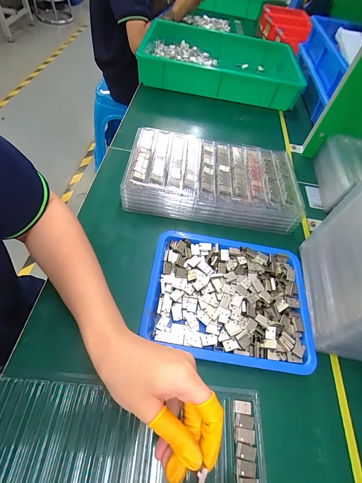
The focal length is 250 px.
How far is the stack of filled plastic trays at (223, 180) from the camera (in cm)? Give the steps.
Endpoints: (122, 177), (304, 205)
Real span ≈ 32.9 cm
Span in pixels = √((304 − 122)² + (205 − 177)²) = 184 px
Depth = focal length × real span / span in pixels = 250 × 32.9 / 184 = 44.7 cm
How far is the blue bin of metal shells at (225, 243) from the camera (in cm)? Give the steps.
Endpoints: (139, 326), (317, 358)
Real span ≈ 25.0 cm
Span in pixels = √((317 − 139)² + (358 − 326)²) = 181 px
Depth = focal length × real span / span in pixels = 250 × 25.0 / 181 = 34.5 cm
